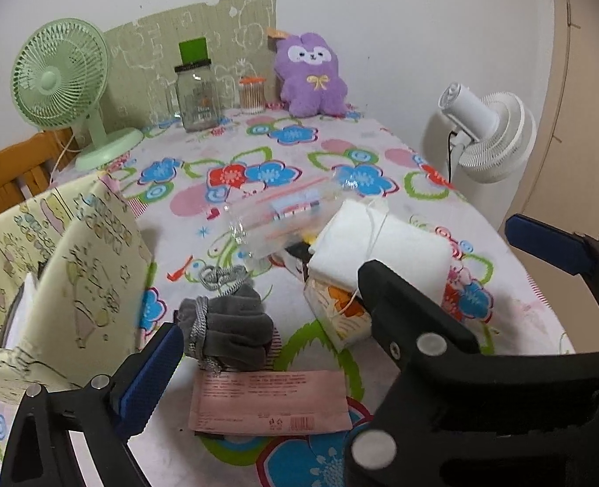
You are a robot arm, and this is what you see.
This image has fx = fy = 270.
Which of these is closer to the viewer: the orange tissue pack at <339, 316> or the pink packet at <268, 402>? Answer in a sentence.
That's the pink packet.
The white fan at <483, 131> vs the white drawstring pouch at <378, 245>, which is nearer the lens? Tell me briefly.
The white drawstring pouch, it seems.
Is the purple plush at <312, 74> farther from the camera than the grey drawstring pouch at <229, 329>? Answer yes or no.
Yes.
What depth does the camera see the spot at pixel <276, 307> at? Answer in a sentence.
The spot at pixel <276, 307> sits about 19.1 cm away.
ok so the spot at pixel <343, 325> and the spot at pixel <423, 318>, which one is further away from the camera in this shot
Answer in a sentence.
It's the spot at pixel <343, 325>.
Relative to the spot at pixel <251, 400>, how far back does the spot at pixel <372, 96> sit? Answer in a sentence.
It's 49.5 cm farther away.
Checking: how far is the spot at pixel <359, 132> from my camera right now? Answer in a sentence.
Its depth is about 43.2 cm.
